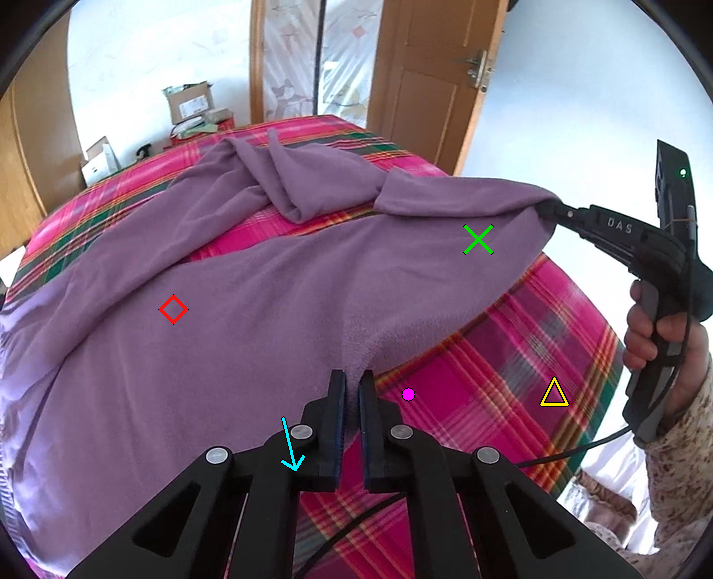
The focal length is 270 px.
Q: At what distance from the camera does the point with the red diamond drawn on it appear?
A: I'd say 18.0 cm.
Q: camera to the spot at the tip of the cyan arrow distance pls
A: Roughly 6.7 cm.
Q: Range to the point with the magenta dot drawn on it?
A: The camera is 17.3 cm from the point with the magenta dot drawn on it.
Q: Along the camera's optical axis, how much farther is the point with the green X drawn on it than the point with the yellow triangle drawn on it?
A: Just about 5.6 cm.
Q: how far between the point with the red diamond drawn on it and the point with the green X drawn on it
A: I get 27.0 cm.
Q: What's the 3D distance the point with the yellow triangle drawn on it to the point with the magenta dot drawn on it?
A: Somewhere around 13.2 cm.
